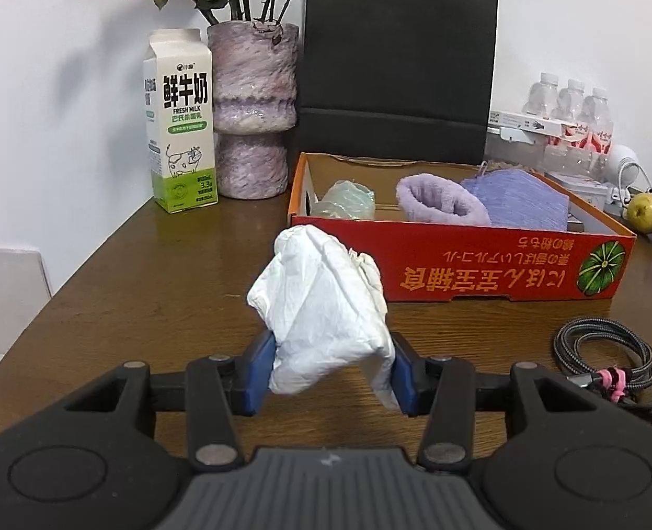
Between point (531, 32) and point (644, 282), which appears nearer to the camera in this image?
point (644, 282)

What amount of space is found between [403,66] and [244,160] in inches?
9.53

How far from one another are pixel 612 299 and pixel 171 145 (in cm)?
52.4

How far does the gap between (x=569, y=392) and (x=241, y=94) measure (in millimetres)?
464

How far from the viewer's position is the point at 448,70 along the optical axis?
1.457ft

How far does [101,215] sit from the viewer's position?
0.642m

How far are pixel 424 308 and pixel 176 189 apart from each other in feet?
1.088

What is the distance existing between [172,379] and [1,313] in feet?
3.300

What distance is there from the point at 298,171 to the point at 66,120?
49.8cm

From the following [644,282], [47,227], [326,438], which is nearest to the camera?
[326,438]

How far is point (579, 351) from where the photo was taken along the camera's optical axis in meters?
0.253

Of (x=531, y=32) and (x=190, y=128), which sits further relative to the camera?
(x=531, y=32)

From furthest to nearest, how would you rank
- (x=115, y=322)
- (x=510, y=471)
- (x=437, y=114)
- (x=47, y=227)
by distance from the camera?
(x=47, y=227) > (x=437, y=114) > (x=115, y=322) > (x=510, y=471)

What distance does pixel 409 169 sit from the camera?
48.3 centimetres

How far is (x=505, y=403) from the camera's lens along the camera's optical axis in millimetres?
95

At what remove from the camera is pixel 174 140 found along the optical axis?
428 mm

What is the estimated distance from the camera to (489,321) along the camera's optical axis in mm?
291

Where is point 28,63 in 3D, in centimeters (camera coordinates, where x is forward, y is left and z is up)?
(49.4, 55.9, 36.5)

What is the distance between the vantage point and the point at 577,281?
1.004ft

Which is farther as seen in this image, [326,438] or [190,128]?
[190,128]

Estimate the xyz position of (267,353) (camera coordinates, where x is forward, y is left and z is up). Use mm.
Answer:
(128, 20, -30)

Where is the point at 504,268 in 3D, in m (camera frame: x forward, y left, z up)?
(0.297, -0.146, -0.004)

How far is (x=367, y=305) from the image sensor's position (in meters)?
0.130
